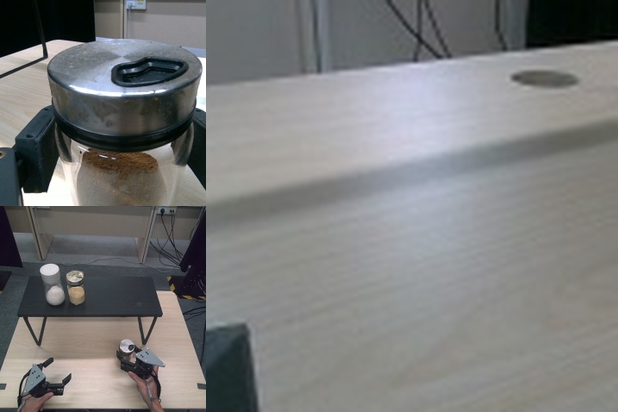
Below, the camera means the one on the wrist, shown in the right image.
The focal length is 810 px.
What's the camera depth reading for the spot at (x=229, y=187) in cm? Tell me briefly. Around 39.1 cm.
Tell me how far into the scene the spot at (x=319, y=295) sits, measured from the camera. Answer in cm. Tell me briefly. Roughly 29.2 cm from the viewpoint.
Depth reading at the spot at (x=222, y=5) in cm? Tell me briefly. Its depth is about 169.1 cm.
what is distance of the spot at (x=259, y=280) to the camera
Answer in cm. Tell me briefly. Approximately 30.4 cm.
